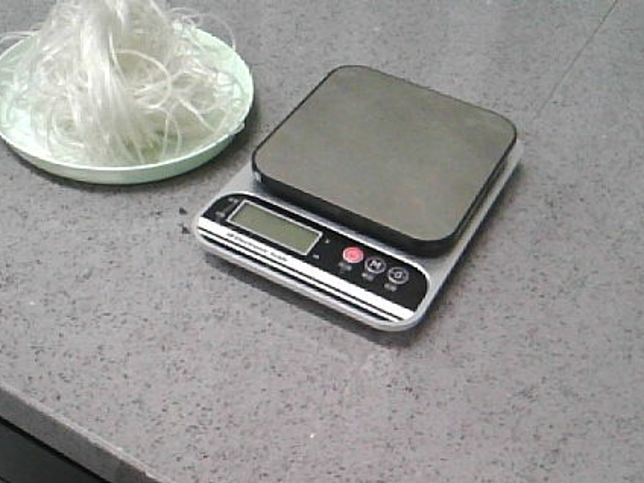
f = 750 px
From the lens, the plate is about 49.9 cm away.
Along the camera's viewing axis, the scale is 44.1 cm out.
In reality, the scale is 14.0 cm wide.
